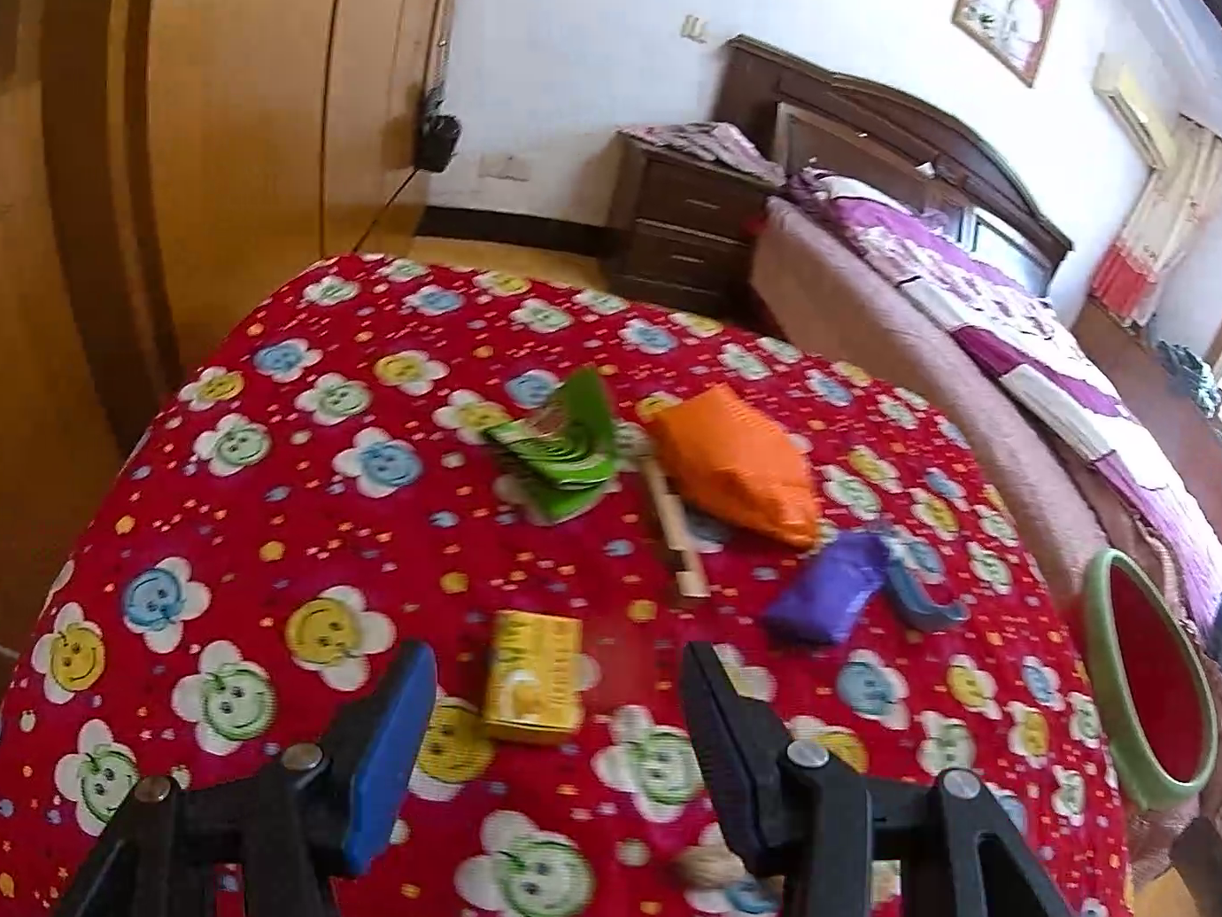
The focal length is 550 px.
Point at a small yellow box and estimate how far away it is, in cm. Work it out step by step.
Pixel: (532, 702)
Endpoints: (490, 672), (573, 683)
Span in the image = √((573 − 490)² + (683 − 672)²) = 84 px
True span ≈ 2.6 cm
Depth = focal length × true span / span in the image = 550 × 2.6 / 84 = 17.0 cm
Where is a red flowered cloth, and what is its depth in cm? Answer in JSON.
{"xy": [320, 506], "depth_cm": 20.9}
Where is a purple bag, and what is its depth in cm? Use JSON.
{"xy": [832, 590], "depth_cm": 20.6}
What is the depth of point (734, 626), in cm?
21.0
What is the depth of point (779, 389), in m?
0.350
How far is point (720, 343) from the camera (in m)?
0.374
